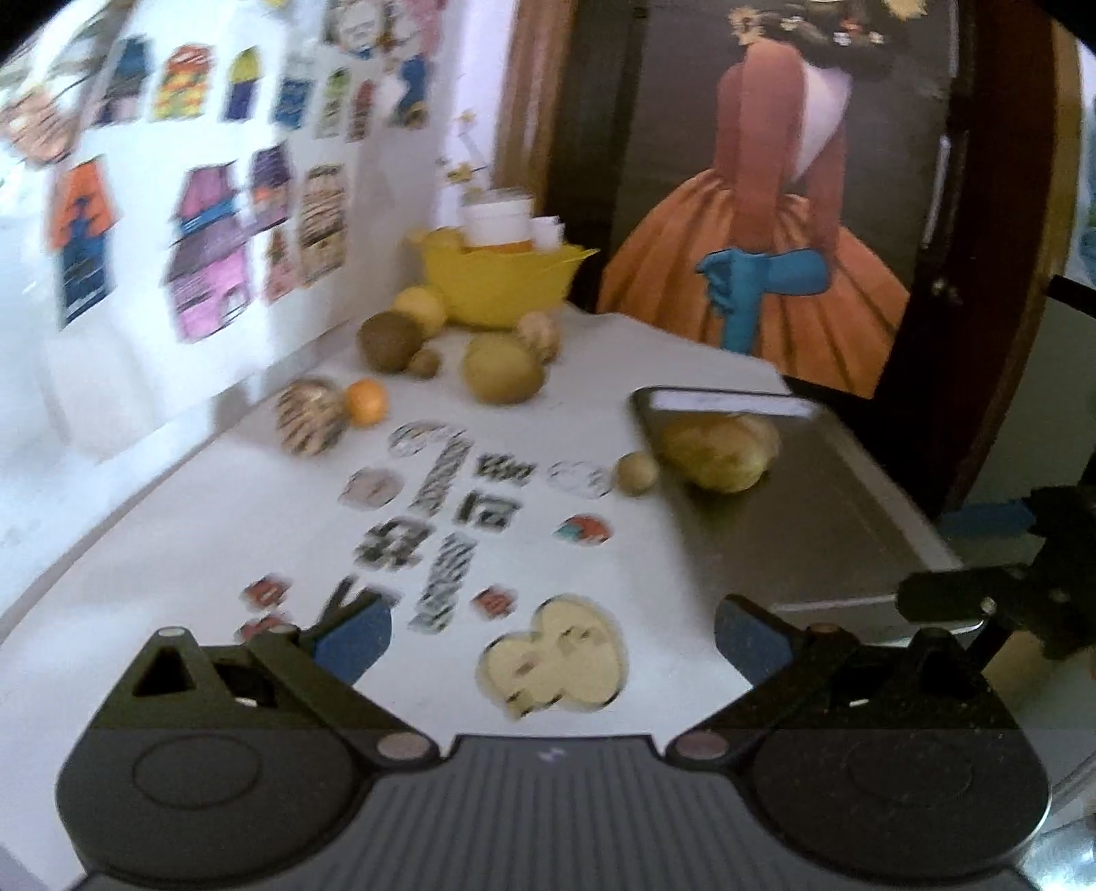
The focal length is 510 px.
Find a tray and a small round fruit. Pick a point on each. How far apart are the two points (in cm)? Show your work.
Tray: pixel (809, 535), depth: about 30.3 cm
Small round fruit: pixel (636, 472), depth: about 31.4 cm
Offset across the image: about 12.3 cm
Depth offset = 31.4 - 30.3 = 1.1 cm
Distance = sqrt(offset across the image^2 + depth offset^2) = sqrt(12.3^2 + 1.1^2) = 12.3 cm
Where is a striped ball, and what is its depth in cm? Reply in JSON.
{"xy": [308, 418], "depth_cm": 27.8}
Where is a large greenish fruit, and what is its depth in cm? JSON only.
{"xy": [503, 366], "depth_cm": 38.3}
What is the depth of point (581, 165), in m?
0.76
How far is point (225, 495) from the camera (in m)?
0.25
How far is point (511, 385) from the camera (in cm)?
39.0
